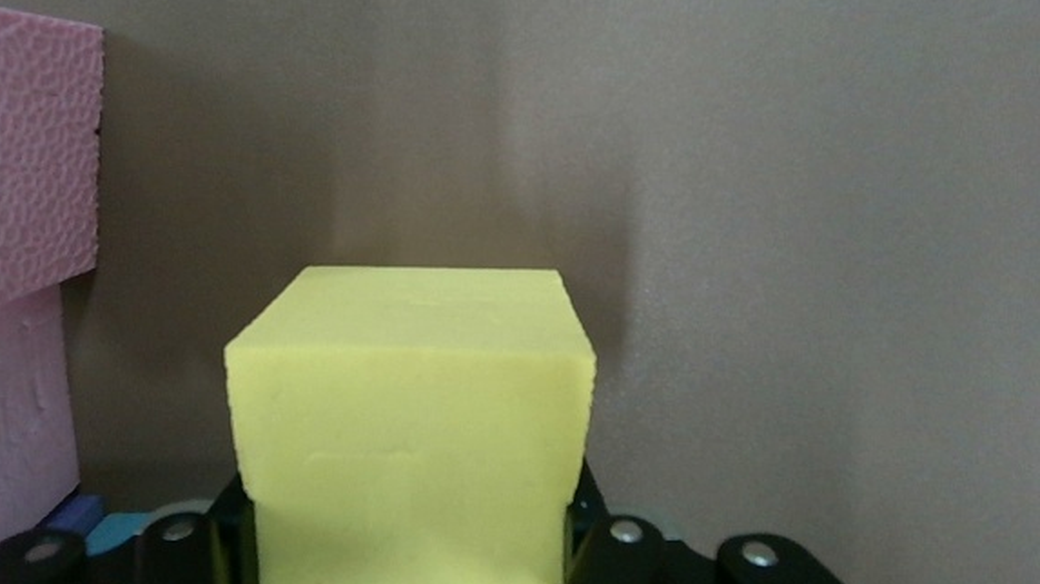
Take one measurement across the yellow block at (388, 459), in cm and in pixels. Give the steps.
Actual size ≈ 6.0 cm
Opposite edges: (238, 459), (579, 459)
Size in the image = 579 - 238 = 341 px
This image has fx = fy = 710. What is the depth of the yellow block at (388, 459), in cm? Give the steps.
Depth = focal length * actual size / size in the image = 710 * 6.0 / 341 = 12.5 cm
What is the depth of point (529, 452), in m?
0.122
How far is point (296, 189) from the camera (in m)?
0.173
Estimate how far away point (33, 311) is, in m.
0.169
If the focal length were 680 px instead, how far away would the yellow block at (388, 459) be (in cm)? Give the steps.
Depth = focal length * actual size / size in the image = 680 * 6.0 / 341 = 12.0 cm
